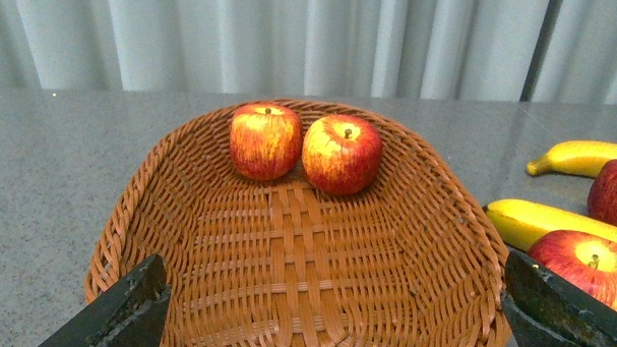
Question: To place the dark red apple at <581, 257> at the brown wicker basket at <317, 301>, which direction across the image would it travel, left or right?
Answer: Left.

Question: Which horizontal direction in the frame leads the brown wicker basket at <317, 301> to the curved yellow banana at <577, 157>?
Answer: Right.

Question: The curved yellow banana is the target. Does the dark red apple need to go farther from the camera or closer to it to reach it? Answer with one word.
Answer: Farther.

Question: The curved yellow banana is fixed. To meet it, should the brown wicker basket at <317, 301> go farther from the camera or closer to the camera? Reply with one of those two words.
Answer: Farther.

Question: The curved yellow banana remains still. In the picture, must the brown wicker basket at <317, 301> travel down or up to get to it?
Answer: Up.

